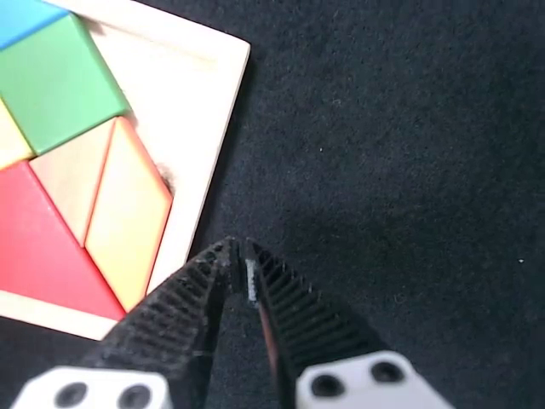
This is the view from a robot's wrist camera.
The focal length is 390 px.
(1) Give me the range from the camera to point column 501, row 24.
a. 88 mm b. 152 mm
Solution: b. 152 mm
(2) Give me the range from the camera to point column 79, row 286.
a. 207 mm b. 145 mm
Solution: b. 145 mm
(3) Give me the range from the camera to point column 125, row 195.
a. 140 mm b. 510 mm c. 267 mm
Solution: a. 140 mm
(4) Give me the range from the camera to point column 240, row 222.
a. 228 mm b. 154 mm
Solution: b. 154 mm
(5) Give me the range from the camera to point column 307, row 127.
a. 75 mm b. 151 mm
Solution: b. 151 mm
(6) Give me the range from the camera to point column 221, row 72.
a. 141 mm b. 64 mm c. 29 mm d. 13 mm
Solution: a. 141 mm
